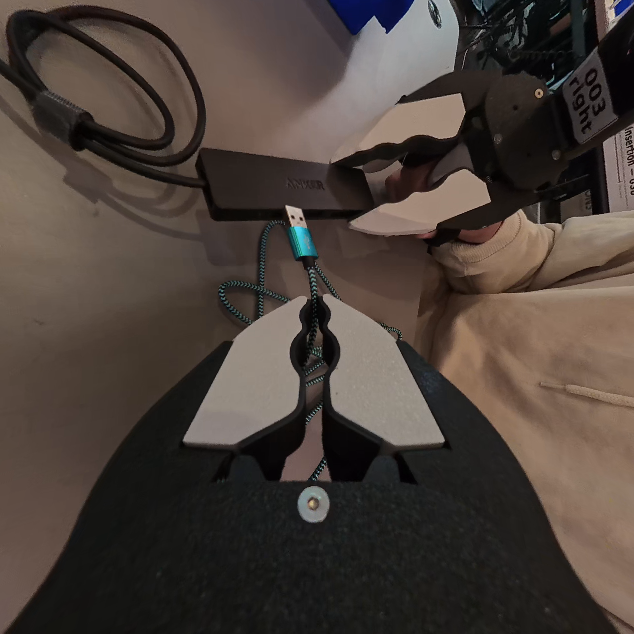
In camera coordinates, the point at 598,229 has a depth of 29.9cm.
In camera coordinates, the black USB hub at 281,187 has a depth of 14.2cm.
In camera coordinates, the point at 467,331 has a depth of 34.2cm.
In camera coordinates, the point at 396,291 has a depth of 26.8cm.
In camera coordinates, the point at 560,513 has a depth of 25.3cm.
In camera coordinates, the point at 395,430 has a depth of 6.6cm.
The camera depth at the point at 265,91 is 19.4cm.
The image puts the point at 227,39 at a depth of 17.9cm.
